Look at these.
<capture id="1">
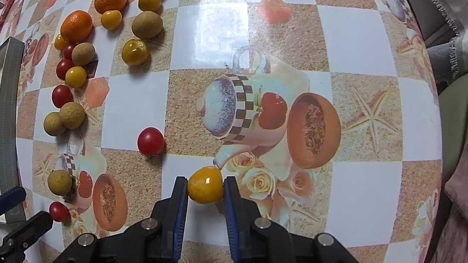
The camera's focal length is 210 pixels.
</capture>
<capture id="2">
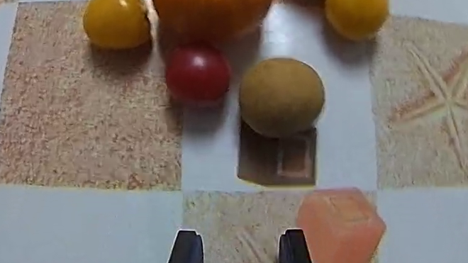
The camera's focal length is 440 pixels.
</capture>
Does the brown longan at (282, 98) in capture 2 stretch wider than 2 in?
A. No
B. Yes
A.
